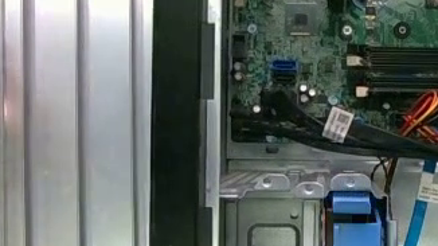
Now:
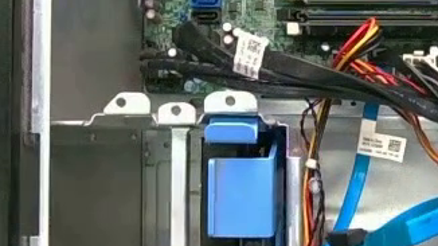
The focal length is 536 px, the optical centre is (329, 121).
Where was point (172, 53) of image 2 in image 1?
[257, 110]
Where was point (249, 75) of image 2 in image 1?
[335, 140]
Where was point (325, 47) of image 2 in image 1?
[386, 106]
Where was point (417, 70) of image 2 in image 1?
out of view
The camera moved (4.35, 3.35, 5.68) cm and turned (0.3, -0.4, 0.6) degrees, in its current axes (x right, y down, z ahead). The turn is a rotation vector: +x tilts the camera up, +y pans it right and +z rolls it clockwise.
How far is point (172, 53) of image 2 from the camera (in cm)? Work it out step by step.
In image 1: (257, 110)
Lens distortion: small
Corrected for the turn = (257, 110) rotated by (-0.3, 0.4, -0.6) degrees = (261, 114)
Shift in x = 261 - 172 = 89 px
Pixels from centre = 261 - 329 = -68 px
Depth = (focal length * move right - pixels from centre * move ahead) / shift = (536 * 4.35 - (-68) * 5.68) / 89 = (2331.6 - (-386.24)) / 89 = 2717.84 / 89 = 30.5 cm
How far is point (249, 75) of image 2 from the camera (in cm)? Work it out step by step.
In image 1: (335, 140)
Lens distortion: small
Corrected for the turn = (335, 140) rotated by (-0.3, 0.4, -0.6) degrees = (339, 143)
Shift in x = 339 - 249 = 90 px
Pixels from centre = 339 - 329 = 10 px
Depth = (focal length * move right - pixels from centre * move ahead) / shift = (536 * 4.35 - 10 * 5.68) / 90 = (2331.6 - 56.8) / 90 = 2274.8 / 90 = 25.3 cm
